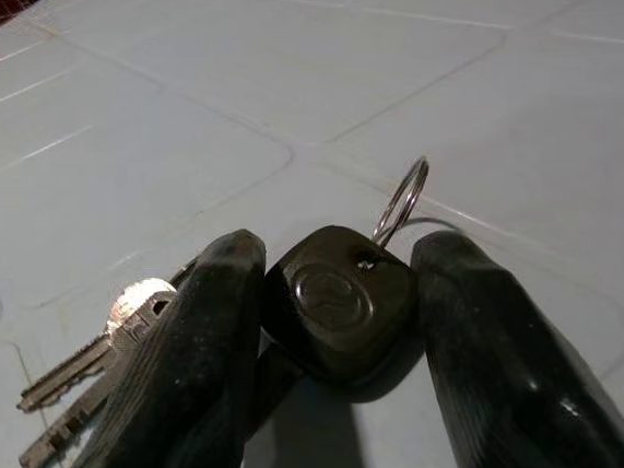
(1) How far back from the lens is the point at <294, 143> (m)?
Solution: 0.16 metres.
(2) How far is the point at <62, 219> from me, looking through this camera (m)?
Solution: 0.16 metres.
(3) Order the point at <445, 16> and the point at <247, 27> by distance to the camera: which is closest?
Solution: The point at <445, 16>.
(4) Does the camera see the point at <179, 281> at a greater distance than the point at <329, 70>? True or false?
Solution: False.
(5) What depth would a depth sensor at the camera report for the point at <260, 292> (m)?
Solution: 0.09 metres.
